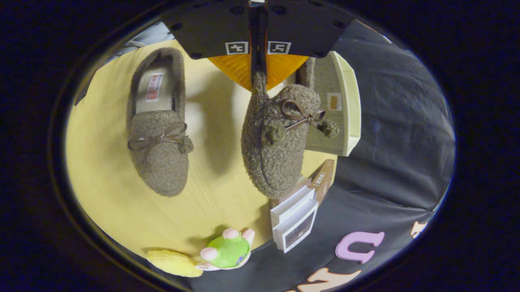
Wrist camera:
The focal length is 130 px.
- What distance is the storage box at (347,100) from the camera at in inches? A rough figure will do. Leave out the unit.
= 8
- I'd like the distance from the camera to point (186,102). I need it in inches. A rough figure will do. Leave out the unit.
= 8
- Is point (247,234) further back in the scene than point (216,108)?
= Yes
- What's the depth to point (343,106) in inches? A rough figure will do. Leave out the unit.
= 8
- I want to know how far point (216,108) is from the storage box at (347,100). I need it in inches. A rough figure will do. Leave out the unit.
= 10
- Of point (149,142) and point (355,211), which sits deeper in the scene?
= point (355,211)
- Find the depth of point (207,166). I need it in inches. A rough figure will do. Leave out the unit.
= 9
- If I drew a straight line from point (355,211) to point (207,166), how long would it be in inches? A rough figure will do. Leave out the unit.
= 39
